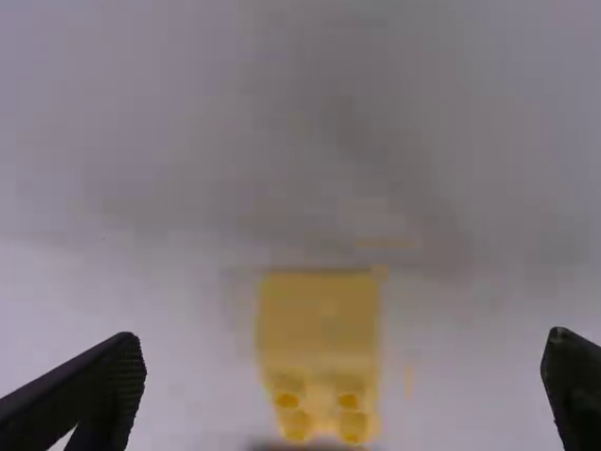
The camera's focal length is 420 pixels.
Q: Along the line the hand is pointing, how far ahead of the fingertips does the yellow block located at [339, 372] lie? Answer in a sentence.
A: The yellow block located at [339, 372] lies ahead of the gripper tips, along the gripper axis, by 0.9 centimeters.
